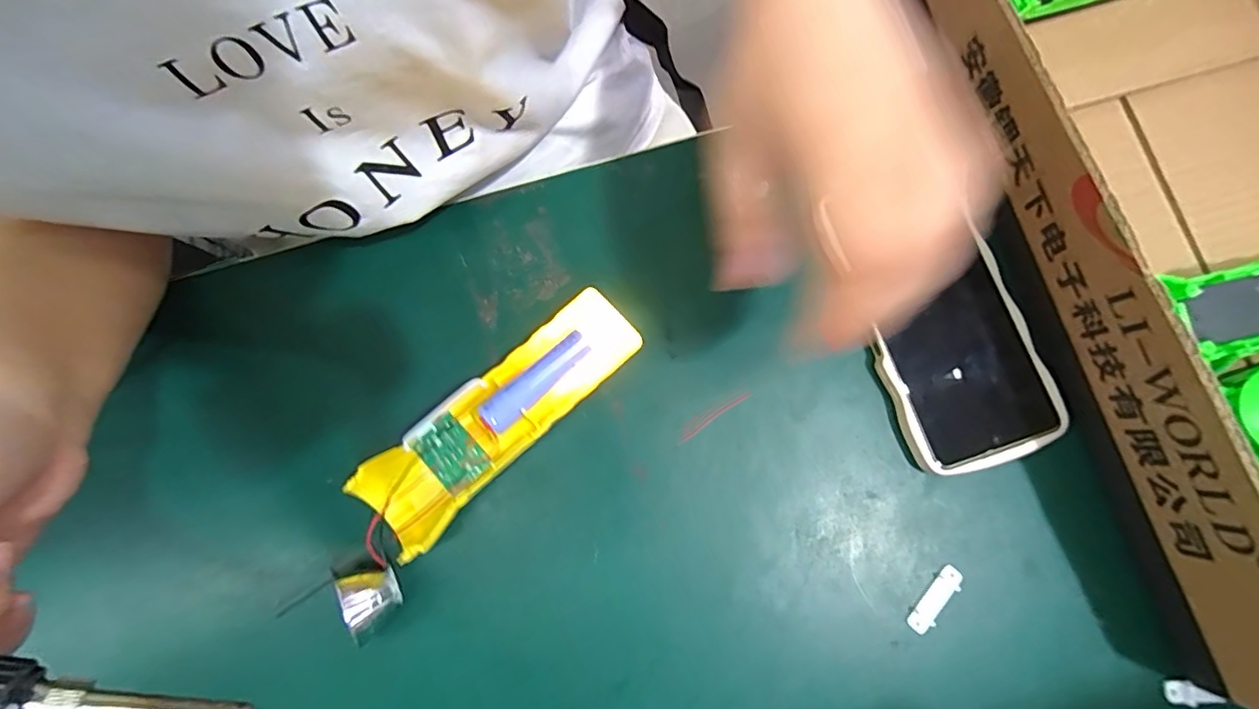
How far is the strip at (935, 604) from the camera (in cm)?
28.8
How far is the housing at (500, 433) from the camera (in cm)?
29.3
